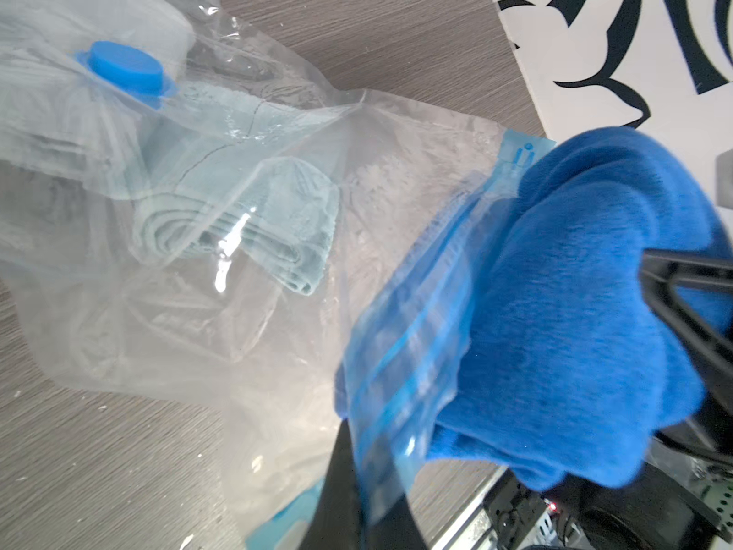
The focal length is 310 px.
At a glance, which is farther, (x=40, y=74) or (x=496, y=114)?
(x=496, y=114)

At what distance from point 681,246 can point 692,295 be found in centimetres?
1.7

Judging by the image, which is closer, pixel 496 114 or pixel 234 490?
pixel 234 490

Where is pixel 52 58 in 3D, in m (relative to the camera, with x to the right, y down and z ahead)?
(-0.218, -0.140, 0.201)

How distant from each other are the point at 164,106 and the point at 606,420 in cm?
30.9

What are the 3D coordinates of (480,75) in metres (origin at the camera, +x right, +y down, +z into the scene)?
(0.151, -0.249, 0.406)

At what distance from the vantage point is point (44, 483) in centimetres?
22.4

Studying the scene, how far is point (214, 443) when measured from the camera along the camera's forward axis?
269mm

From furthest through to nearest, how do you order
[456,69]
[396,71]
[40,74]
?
[456,69] > [396,71] > [40,74]

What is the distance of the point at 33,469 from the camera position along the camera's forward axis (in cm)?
22.1

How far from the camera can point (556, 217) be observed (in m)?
0.118

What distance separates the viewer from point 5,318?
216mm

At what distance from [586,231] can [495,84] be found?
0.393 meters

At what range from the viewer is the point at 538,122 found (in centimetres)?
44.6

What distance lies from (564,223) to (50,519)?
374mm

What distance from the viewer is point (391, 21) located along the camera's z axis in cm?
35.2

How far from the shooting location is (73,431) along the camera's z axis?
23.1 cm

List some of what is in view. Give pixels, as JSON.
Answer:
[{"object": "vacuum bag", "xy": [241, 294]}, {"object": "pale folded cloth", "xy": [241, 223]}]
